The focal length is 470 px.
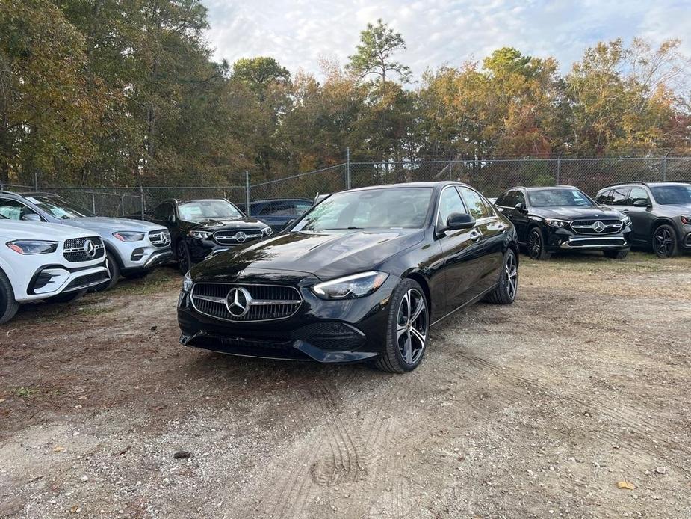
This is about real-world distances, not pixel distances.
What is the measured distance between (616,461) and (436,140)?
3176cm

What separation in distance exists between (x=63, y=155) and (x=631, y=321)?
13.1 m

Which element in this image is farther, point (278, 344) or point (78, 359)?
point (78, 359)

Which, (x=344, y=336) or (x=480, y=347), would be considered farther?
(x=480, y=347)

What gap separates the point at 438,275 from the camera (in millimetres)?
4086

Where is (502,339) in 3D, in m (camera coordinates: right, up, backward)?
(1.50, -0.77, -4.53)

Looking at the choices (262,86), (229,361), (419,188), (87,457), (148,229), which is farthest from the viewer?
(262,86)

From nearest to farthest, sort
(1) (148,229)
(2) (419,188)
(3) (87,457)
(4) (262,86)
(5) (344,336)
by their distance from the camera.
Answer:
1. (3) (87,457)
2. (5) (344,336)
3. (2) (419,188)
4. (1) (148,229)
5. (4) (262,86)

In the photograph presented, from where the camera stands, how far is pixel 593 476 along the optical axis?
2.32m

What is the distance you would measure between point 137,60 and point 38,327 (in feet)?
54.9

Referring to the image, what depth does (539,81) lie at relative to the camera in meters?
33.2

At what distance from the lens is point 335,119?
32.8 m

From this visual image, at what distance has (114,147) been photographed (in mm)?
17703

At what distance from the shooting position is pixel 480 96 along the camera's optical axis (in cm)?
3128

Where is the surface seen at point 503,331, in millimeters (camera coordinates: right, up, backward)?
(1609, -732, -4812)

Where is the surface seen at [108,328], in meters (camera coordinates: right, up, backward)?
(-2.68, -0.78, -5.36)

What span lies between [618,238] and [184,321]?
8.66 metres

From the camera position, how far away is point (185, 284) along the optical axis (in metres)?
3.93

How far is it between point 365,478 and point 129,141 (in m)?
17.8

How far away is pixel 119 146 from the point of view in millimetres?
17797

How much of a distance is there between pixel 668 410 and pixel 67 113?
41.4 feet

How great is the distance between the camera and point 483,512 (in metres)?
2.10
